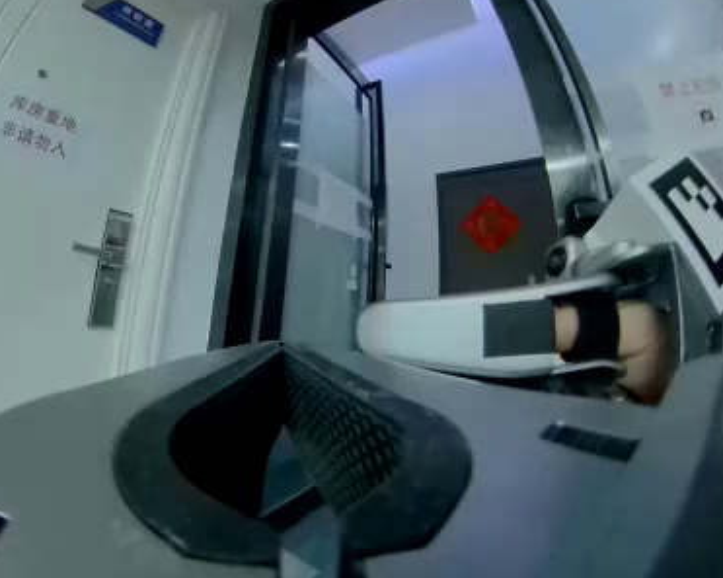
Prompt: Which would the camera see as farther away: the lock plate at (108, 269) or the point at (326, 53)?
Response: point at (326, 53)

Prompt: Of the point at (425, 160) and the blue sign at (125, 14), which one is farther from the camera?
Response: point at (425, 160)

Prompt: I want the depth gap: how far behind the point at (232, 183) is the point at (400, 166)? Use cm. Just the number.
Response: 251.9

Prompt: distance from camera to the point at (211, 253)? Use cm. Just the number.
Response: 83.8

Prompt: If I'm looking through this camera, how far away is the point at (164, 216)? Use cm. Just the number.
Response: 65.6

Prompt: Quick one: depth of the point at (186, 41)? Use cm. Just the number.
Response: 61.8

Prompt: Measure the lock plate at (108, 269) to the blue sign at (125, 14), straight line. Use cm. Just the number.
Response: 77.1

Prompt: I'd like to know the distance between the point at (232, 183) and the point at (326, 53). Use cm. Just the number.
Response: 84.0

